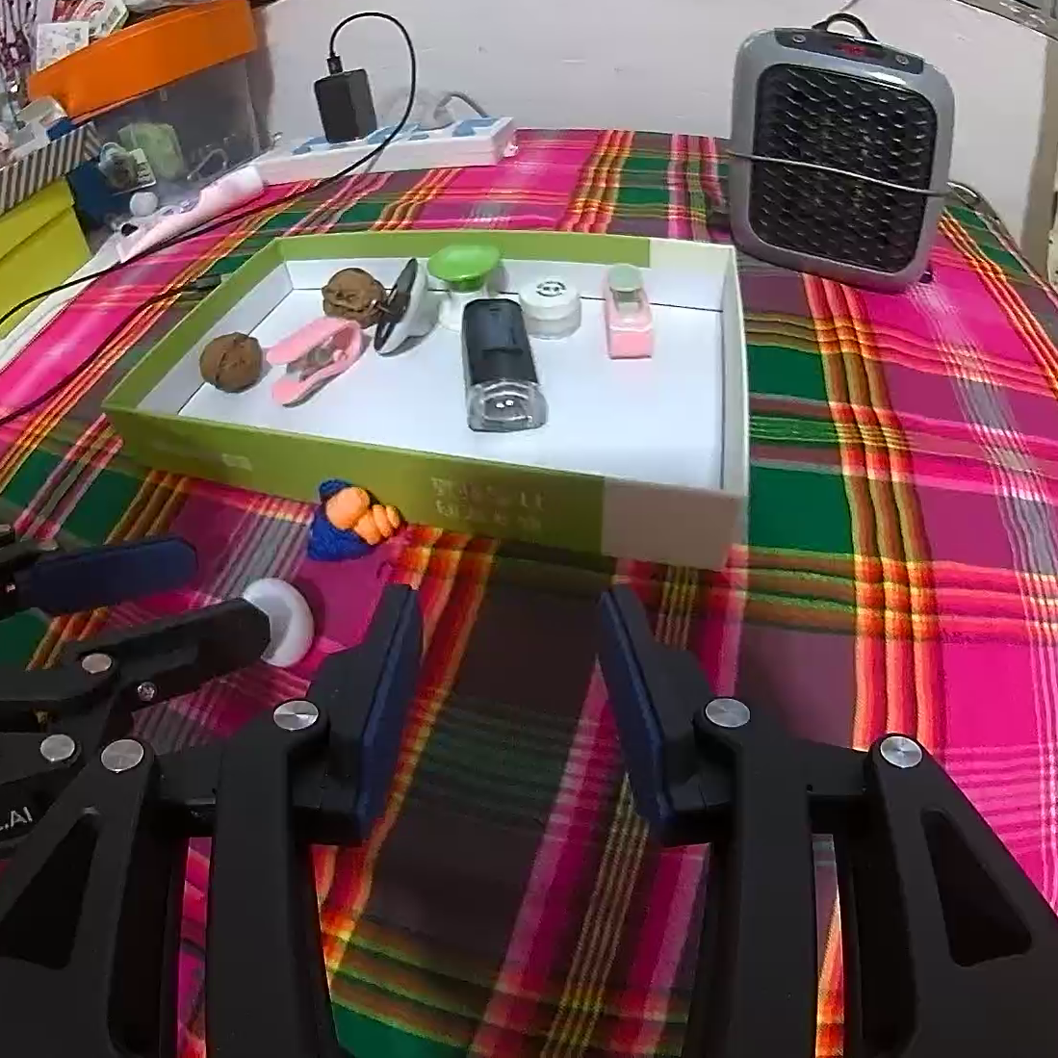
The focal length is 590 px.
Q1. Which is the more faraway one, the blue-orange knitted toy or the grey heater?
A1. grey heater

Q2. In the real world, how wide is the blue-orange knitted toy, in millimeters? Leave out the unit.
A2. 26

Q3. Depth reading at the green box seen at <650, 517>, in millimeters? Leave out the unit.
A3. 156

